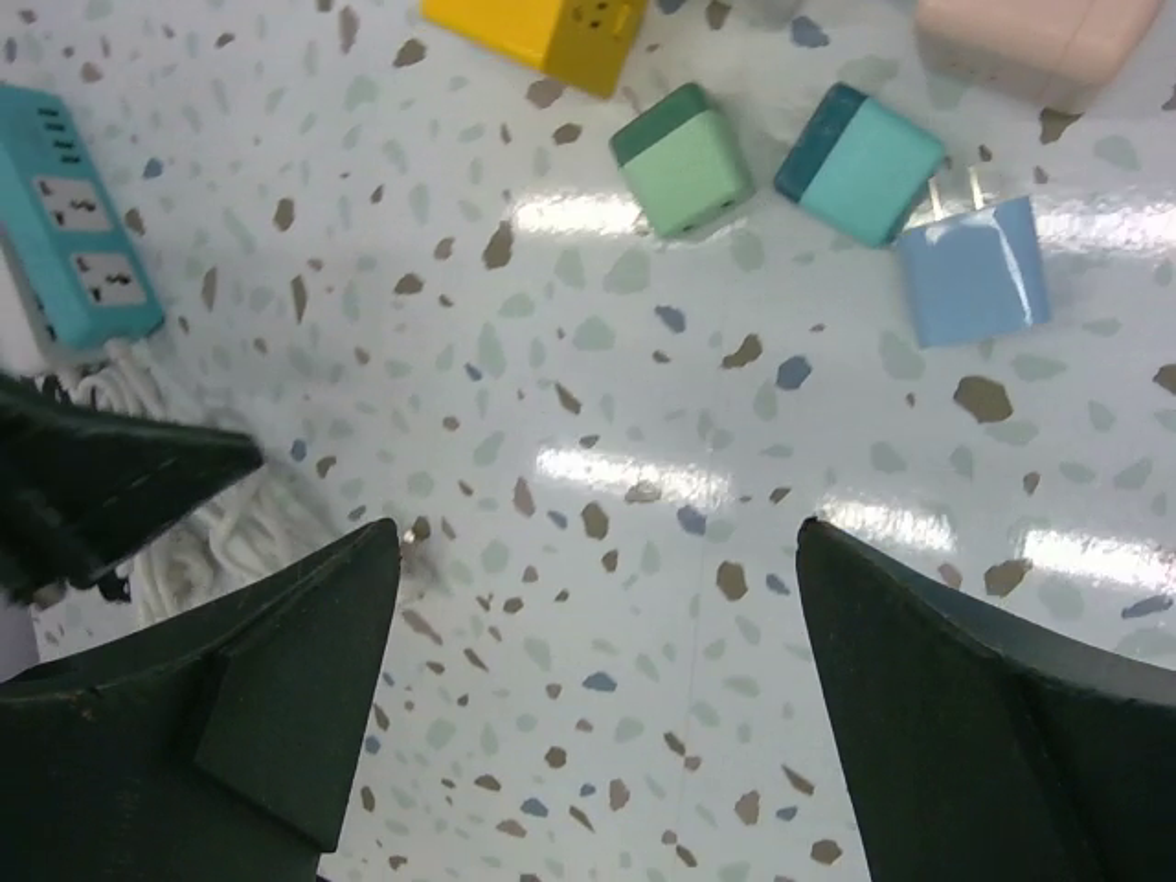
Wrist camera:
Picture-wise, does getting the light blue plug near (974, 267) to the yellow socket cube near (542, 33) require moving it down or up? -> up
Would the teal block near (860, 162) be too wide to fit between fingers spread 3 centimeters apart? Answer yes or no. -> yes
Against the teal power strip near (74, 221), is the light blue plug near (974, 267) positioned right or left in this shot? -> right
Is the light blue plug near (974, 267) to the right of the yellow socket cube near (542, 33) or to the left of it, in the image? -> right
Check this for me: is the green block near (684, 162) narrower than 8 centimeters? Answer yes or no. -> yes
